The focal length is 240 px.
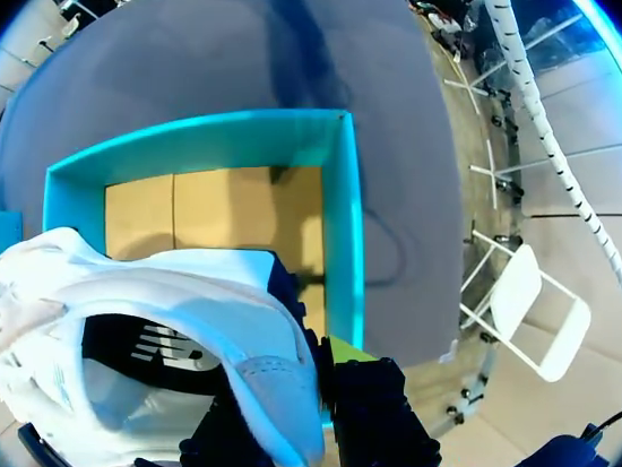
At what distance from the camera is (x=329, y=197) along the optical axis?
0.27 meters

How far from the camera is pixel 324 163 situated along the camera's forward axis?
30.3cm

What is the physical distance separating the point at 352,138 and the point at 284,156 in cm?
11.7

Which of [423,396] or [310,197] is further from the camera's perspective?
[423,396]

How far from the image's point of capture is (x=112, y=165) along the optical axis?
0.699ft

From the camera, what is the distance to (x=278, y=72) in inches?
12.47

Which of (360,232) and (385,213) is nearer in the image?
(360,232)

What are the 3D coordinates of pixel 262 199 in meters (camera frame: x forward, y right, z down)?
(0.312, -0.064, -0.045)

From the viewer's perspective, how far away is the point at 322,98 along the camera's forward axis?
12.72 inches

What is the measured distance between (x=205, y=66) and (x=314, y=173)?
277mm

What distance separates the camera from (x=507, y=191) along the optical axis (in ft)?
4.02

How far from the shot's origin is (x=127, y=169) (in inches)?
9.37

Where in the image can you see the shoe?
(122, 296)

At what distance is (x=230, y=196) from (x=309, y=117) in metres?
0.17

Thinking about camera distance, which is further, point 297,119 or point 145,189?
point 145,189

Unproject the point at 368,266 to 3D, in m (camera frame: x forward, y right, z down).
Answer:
(0.329, 0.081, 0.046)

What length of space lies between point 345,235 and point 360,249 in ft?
0.09

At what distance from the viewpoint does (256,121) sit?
18.2 centimetres
